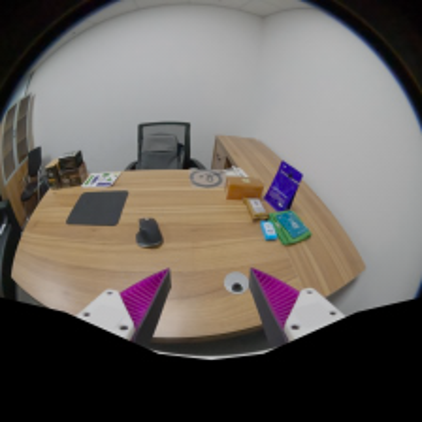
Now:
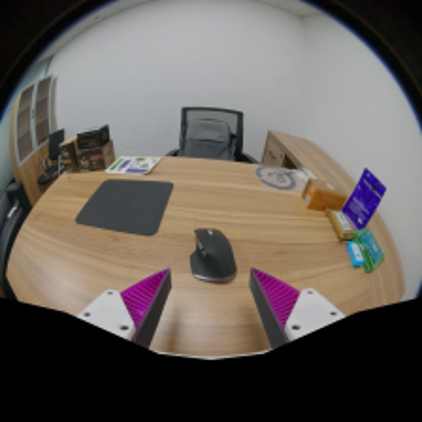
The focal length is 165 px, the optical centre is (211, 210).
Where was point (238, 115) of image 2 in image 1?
[185, 126]
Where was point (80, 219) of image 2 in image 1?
[69, 221]
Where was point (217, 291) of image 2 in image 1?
[151, 252]
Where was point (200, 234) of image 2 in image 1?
[141, 221]
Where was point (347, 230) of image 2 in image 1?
[260, 212]
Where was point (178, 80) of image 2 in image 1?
[137, 95]
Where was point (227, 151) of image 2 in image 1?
[176, 159]
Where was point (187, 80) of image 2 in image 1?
[145, 94]
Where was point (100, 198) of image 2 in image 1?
[81, 206]
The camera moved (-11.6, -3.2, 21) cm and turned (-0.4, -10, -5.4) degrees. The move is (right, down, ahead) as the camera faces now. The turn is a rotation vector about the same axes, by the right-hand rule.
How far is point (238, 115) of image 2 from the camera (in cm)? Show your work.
Same point in image 1: (185, 126)
Lens distortion: too large to triangulate
Depth ≈ 99.4 cm
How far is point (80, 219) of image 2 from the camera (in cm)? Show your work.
Same point in image 1: (69, 221)
Lens distortion: too large to triangulate
Depth ≈ 33.5 cm
